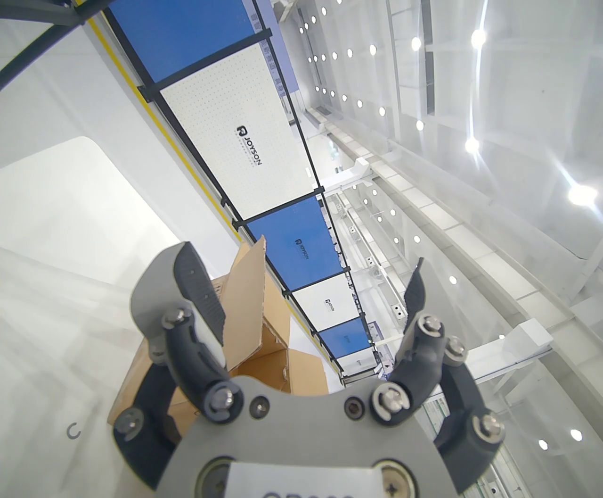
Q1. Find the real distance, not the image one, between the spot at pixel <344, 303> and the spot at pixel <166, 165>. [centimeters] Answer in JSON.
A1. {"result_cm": 357.4}

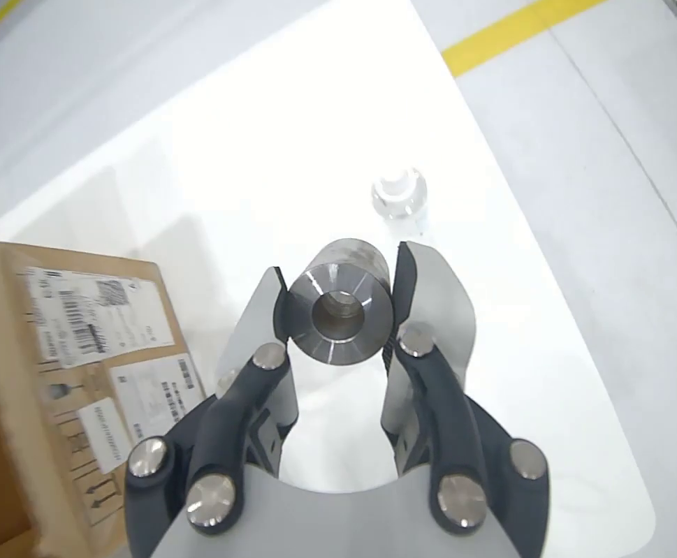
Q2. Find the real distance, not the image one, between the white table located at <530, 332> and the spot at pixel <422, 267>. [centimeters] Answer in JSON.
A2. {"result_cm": 22.6}

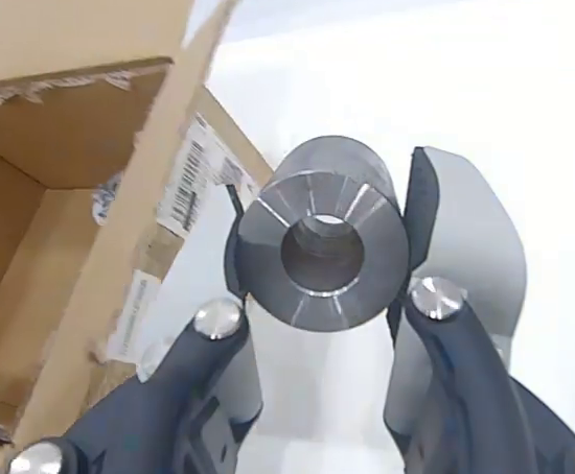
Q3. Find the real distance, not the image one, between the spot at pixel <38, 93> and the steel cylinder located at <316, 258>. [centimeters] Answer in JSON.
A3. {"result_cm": 38.0}

